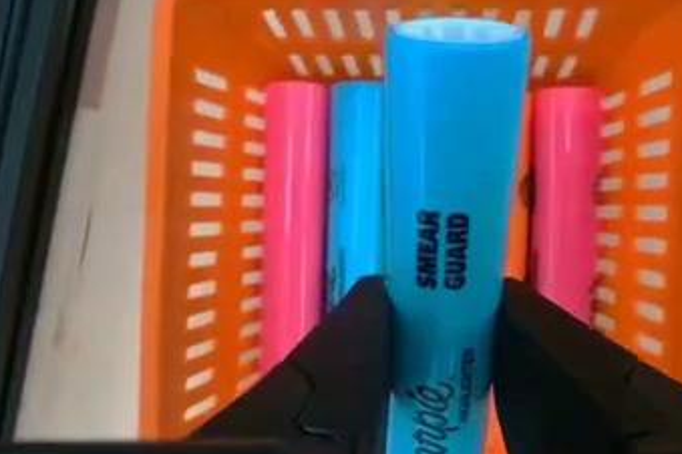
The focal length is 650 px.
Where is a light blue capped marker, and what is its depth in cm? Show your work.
Position in the image: (445, 213)
Endpoints: (386, 283), (501, 289)
Apparent size = sqrt((501 - 386)^2 + (289 - 283)^2) = 115 px
Real size: about 1.6 cm
Distance from the camera = focal length * real size / apparent size = 650 * 1.6 / 115 = 9.0 cm
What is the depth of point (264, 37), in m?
0.15
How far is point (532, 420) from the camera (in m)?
0.08
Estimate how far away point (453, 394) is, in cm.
9.3
